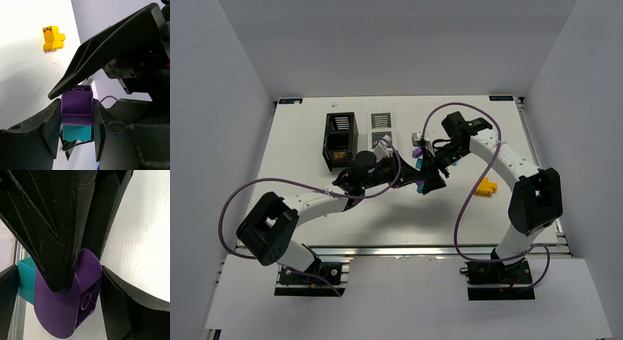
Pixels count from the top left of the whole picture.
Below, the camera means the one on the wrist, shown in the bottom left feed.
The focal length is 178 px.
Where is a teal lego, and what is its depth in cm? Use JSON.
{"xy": [26, 281], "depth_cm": 13.6}
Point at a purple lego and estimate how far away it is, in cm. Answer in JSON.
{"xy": [61, 315], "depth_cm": 12.2}
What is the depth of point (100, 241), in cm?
12.7
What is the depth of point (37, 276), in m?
0.126
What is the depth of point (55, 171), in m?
0.082
